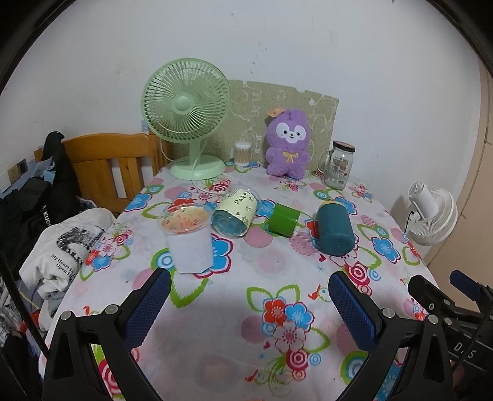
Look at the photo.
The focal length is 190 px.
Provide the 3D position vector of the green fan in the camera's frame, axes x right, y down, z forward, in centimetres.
(-13.2, -25.9, 33.9)
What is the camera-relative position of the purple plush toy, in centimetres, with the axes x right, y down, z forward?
(12.0, -24.4, 51.5)
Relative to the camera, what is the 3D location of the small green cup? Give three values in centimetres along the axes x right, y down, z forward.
(6.0, 0.9, 32.2)
